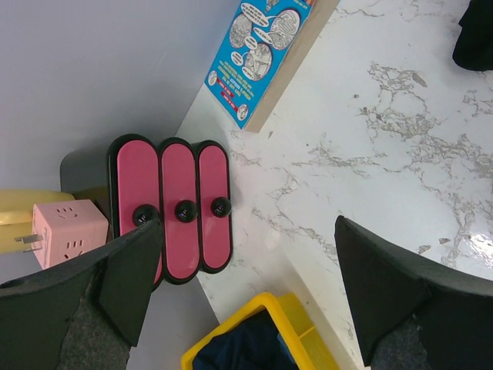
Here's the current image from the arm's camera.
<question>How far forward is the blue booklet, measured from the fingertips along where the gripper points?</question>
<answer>~31.3 centimetres</answer>
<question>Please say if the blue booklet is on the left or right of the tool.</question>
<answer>Right</answer>
